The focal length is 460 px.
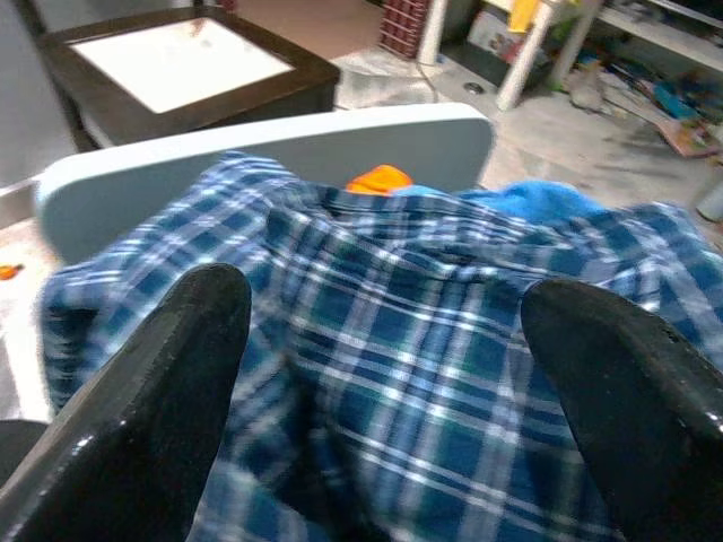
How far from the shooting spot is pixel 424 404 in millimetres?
121

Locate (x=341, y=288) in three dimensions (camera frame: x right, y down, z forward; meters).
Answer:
(-0.008, 0.006, 0.142)

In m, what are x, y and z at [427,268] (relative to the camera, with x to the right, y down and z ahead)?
(0.019, 0.000, 0.139)

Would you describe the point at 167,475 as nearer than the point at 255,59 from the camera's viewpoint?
Yes

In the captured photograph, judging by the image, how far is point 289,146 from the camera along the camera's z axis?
1.145 ft

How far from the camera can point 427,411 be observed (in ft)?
0.394

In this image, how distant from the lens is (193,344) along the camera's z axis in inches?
2.78

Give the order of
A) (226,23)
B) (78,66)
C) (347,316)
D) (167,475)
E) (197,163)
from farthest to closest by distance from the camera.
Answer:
(226,23) > (78,66) > (197,163) > (347,316) > (167,475)

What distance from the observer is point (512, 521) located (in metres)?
0.104

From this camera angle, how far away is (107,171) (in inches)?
11.95

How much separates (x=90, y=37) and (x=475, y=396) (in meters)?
0.968

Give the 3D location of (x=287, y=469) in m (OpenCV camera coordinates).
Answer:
(-0.022, 0.055, 0.125)

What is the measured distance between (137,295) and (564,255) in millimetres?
158

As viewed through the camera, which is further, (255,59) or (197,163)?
(255,59)

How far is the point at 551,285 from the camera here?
0.321 ft

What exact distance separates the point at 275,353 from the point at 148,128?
2.119ft

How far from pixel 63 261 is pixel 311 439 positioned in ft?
0.900

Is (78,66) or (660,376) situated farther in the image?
(78,66)

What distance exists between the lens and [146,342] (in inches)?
2.65

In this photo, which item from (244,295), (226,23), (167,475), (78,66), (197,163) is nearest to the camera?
(167,475)

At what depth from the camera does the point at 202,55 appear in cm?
82.6

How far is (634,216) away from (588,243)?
0.067ft

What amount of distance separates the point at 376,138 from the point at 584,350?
12.82 inches
